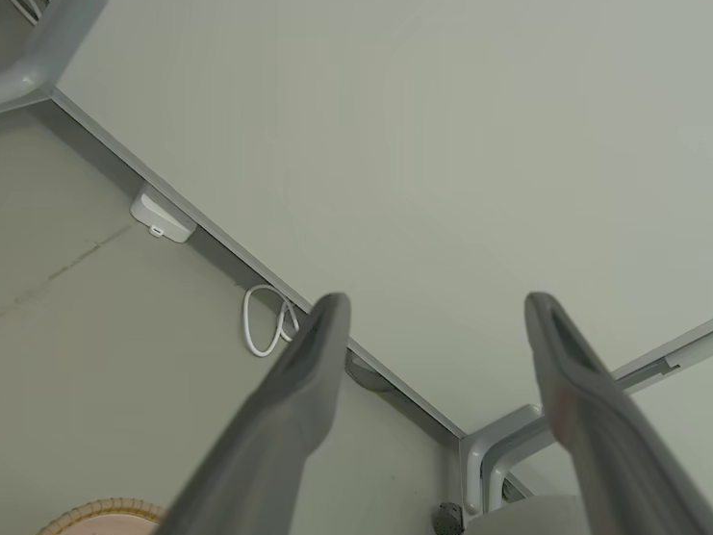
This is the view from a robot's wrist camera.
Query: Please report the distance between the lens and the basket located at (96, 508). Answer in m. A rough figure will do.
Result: About 0.39 m from the camera.
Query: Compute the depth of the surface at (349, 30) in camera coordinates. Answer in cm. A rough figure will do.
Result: It's about 61 cm away.
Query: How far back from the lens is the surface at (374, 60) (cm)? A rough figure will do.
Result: Somewhere near 62 cm.
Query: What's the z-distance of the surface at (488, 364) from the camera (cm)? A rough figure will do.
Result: Estimated at 84 cm.
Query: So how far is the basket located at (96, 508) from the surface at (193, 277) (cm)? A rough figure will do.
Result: About 46 cm, straight-line.
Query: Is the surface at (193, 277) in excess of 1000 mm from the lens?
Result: no
